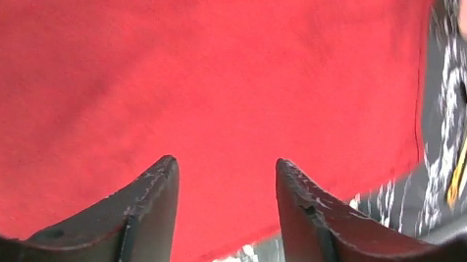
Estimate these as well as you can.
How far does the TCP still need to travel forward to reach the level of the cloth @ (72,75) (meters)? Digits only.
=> 0.093
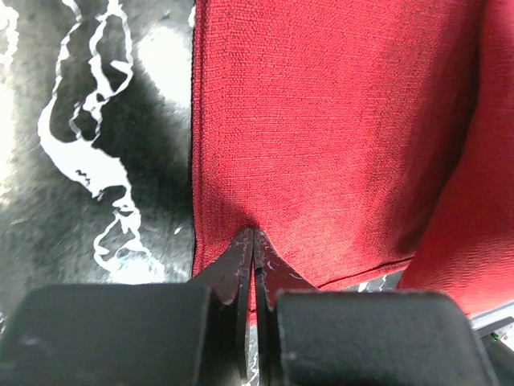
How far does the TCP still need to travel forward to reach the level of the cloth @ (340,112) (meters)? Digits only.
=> 0.038
